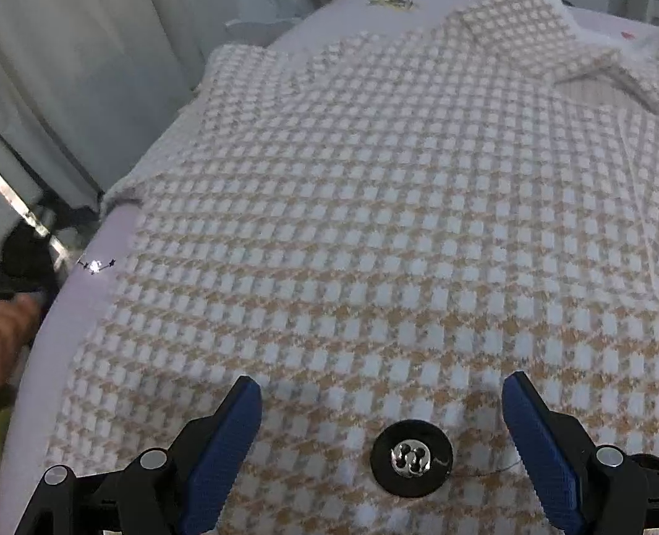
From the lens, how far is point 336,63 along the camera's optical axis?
0.27 meters

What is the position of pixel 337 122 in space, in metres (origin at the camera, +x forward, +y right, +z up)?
(0.228, 0.003, 0.091)

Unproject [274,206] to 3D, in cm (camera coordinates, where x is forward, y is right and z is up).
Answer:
(19.6, -2.9, 3.2)

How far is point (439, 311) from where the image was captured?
0.14 metres

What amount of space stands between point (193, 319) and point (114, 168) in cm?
125.0

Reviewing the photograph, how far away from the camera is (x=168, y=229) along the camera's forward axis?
203 mm

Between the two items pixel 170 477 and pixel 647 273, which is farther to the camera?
pixel 647 273

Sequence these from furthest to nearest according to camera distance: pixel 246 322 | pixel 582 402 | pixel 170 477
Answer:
pixel 246 322 → pixel 582 402 → pixel 170 477

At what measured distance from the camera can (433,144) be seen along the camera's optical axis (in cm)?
20.0

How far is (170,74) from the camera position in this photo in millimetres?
1248

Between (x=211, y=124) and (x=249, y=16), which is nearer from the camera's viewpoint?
(x=211, y=124)

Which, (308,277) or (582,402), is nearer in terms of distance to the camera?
(582,402)

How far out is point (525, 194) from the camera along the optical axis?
0.534 feet

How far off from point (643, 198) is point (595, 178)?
2.9cm

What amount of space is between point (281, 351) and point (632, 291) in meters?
0.15

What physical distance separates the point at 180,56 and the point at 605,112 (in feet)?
5.09

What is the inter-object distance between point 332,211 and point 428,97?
0.12 meters

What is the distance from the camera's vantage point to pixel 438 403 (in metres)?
0.12

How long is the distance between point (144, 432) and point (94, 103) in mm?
1281

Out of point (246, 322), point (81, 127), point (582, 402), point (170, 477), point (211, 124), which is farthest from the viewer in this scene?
point (81, 127)

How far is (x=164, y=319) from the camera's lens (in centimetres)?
17.2

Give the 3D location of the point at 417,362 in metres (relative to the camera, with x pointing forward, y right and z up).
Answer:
(0.132, 0.031, -0.035)

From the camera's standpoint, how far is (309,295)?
0.16 m
